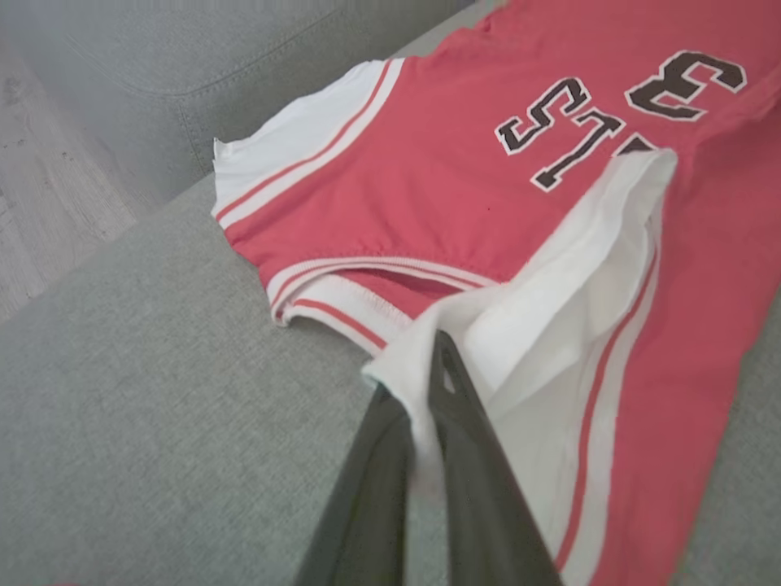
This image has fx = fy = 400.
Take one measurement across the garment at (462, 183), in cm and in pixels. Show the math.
Physical size: about 29.9 cm
Edges: (282, 111), (768, 307)
Apparent size = sqrt((768 - 282)^2 + (307 - 111)^2) = 524 px
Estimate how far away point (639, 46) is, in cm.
23.9
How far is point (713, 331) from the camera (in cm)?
15.8
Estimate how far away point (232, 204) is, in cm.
21.4
